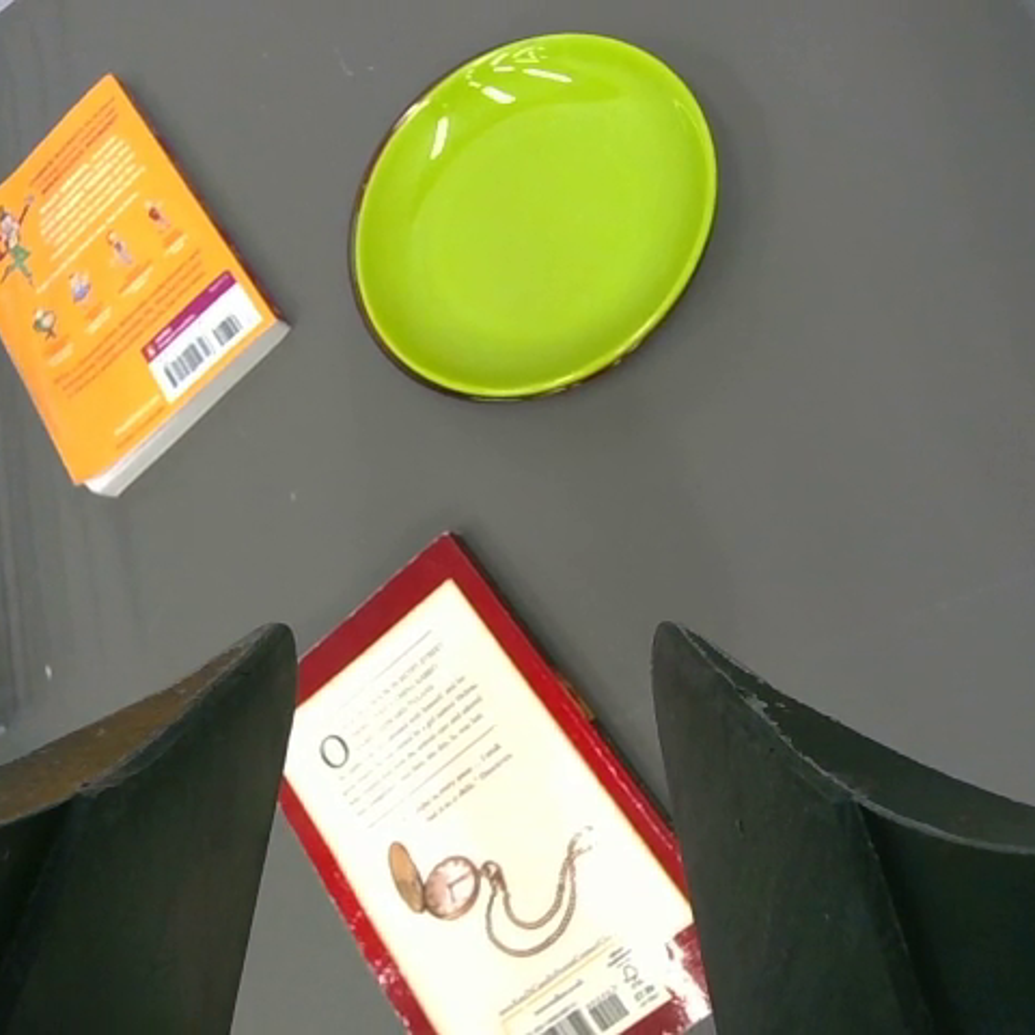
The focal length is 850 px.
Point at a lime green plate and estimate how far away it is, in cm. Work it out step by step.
Location: (533, 214)
Endpoints: (392, 356), (673, 75)
Size in pixels = √((673 − 392)² + (356 − 75)²) = 397 px
Real size ≈ 15.4 cm
Distance from the camera = focal length × real size ÷ size in pixels = 850 × 15.4 ÷ 397 = 33.0 cm
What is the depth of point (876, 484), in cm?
30.3
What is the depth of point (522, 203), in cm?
35.3
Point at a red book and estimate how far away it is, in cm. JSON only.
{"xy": [497, 861], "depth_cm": 32.0}
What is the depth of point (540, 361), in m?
0.336
